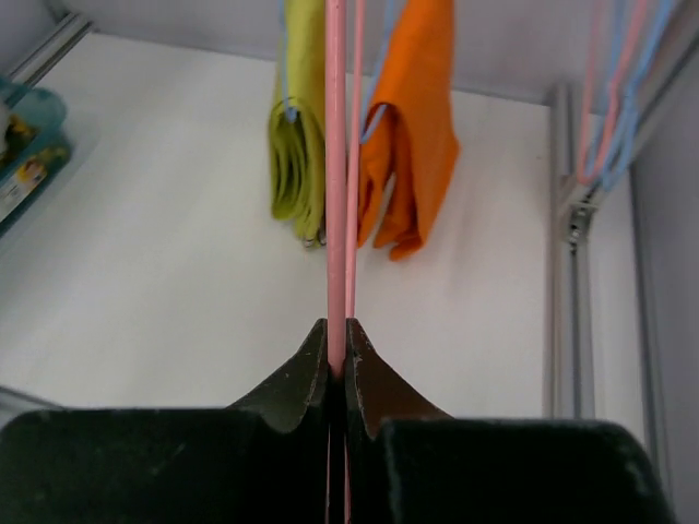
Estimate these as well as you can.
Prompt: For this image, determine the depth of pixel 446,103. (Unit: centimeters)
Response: 49.9 centimeters.

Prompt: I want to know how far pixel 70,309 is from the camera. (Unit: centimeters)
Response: 58.3 centimeters.

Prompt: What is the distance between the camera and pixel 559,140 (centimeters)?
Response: 69.3 centimeters.

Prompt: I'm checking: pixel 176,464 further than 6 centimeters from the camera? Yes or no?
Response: No.

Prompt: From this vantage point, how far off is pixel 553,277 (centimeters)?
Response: 58.0 centimeters.

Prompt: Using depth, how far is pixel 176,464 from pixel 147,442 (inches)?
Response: 0.1 inches.

